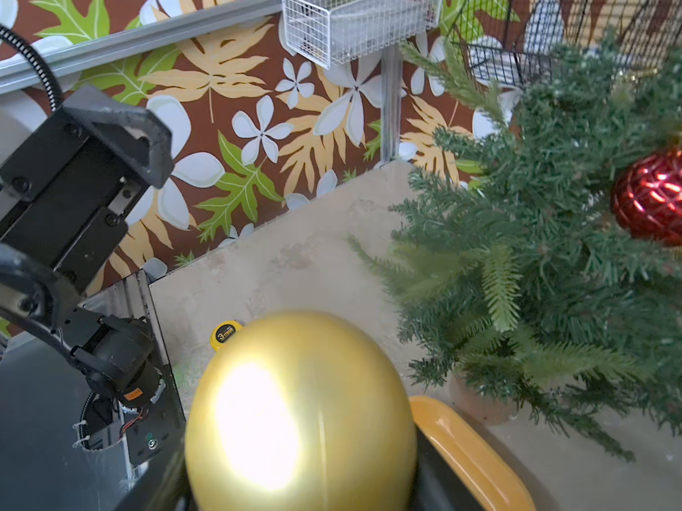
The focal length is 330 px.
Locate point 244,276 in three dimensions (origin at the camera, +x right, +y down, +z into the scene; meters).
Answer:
(-0.206, 0.041, 0.667)

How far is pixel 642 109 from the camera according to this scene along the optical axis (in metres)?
0.21

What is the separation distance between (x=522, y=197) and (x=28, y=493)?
2.251ft

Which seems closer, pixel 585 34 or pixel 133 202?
pixel 133 202

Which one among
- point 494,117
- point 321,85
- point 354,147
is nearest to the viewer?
point 494,117

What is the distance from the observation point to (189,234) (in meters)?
0.73

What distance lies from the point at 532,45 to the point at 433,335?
1.795 ft

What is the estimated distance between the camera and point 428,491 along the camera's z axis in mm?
77

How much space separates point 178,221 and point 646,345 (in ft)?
2.42

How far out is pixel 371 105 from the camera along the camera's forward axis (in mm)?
883

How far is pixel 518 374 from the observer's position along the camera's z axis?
276mm

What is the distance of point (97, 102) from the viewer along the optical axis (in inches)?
6.32

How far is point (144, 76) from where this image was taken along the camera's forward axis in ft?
1.72

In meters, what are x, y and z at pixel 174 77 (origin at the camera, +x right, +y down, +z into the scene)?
(-0.304, -0.301, 0.557)

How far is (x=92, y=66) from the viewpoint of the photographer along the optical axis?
1.495 feet

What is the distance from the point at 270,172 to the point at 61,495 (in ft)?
2.17

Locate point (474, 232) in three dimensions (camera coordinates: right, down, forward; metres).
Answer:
(0.112, -0.019, 0.302)

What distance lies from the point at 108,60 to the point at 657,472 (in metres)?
0.87

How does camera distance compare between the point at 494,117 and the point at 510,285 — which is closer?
the point at 510,285

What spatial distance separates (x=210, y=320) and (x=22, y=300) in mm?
464

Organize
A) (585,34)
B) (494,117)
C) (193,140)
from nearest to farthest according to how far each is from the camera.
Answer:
(494,117) → (585,34) → (193,140)

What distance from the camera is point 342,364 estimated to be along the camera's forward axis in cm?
7.3

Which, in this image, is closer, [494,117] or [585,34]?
[494,117]
